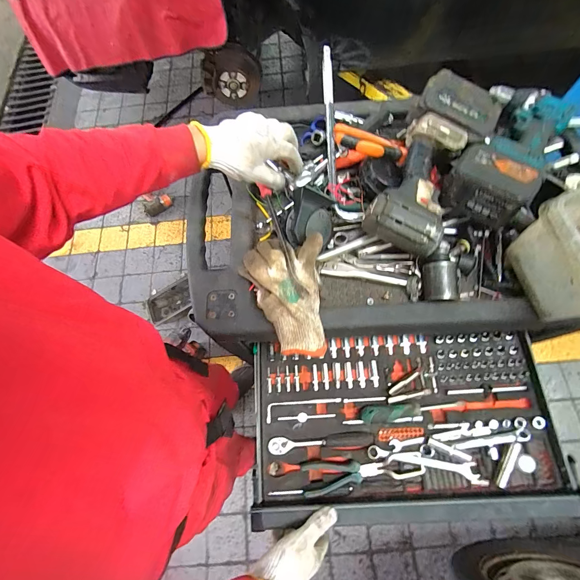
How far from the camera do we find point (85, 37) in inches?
40.39

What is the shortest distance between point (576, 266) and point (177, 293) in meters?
1.448

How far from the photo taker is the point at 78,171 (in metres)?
0.369

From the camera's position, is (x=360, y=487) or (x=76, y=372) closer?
(x=76, y=372)

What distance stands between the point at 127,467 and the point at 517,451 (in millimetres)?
616

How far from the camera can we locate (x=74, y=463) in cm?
22.9

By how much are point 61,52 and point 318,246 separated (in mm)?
1261

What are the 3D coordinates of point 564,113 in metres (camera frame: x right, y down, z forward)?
(0.425, -0.273, 0.477)

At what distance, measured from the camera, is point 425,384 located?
0.599 metres

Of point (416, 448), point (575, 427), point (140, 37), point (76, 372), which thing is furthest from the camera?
point (575, 427)

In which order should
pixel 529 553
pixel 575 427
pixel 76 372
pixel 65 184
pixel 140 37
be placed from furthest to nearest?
pixel 575 427, pixel 140 37, pixel 529 553, pixel 65 184, pixel 76 372

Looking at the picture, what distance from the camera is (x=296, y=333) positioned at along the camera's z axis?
0.451 metres

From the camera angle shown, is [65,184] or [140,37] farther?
[140,37]

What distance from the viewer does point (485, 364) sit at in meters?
0.603

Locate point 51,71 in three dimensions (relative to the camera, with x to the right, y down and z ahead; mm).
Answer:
(-875, -800, 1126)

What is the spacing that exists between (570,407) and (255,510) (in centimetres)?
132.8

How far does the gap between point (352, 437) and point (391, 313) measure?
0.264 m

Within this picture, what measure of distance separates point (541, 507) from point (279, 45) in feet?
8.282

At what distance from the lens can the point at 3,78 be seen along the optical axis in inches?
74.73

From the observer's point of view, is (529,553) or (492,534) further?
(492,534)

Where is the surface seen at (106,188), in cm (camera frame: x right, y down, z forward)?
(-23.2, -12.8, 38.9)

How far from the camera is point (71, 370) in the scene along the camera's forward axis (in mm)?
257

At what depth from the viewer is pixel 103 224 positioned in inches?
64.70
